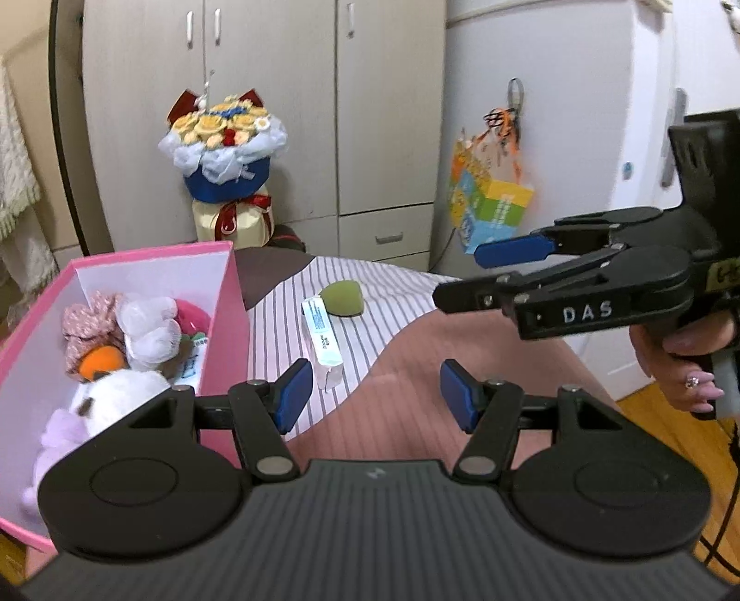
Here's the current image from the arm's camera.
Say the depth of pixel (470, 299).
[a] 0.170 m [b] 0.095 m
[a]
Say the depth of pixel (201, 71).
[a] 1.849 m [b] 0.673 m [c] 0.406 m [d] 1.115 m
[b]
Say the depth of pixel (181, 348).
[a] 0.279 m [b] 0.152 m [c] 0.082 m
[a]
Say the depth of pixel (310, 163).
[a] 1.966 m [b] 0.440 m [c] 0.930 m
[c]
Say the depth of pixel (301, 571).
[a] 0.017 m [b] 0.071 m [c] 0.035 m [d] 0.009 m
[c]
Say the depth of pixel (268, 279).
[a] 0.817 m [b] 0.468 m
[b]
